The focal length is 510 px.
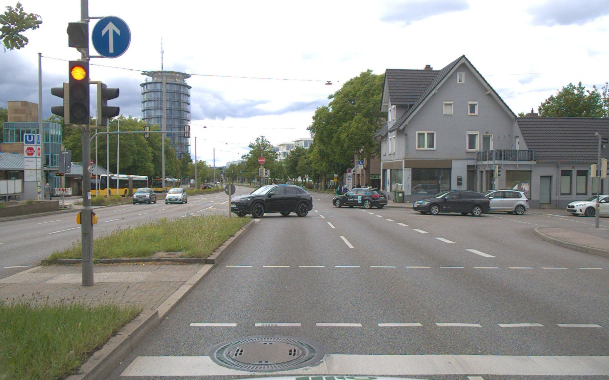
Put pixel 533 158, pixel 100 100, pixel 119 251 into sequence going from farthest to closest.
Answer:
pixel 533 158 > pixel 119 251 > pixel 100 100

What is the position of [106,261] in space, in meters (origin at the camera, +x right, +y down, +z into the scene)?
(-3.81, 1.33, 9.60)

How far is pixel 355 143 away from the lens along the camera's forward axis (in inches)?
2312

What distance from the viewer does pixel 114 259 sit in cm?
976

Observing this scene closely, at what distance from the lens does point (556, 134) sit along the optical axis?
42.2 m

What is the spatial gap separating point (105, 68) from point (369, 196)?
2974cm

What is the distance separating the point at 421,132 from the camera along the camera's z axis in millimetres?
43854

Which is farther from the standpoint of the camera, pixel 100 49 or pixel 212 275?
pixel 212 275

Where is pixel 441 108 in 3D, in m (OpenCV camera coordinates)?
(11.29, -6.45, 43.89)

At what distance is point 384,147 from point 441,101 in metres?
10.6

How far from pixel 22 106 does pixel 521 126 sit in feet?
192

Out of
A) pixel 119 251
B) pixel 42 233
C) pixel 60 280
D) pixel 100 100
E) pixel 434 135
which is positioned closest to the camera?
pixel 100 100

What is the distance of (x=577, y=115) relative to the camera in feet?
165

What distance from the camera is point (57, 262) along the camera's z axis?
9557mm

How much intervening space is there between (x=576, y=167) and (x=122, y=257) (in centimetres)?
3909

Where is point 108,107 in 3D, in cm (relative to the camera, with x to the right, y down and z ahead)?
(-295, -112, 753)

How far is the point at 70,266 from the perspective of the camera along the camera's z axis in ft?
31.2

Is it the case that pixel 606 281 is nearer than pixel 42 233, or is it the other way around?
pixel 606 281

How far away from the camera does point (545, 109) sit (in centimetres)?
5260

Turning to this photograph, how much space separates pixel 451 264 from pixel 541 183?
33573 millimetres

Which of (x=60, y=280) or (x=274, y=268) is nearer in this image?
(x=60, y=280)

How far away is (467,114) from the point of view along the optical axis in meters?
44.0

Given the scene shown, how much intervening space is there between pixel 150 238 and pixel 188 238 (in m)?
0.89
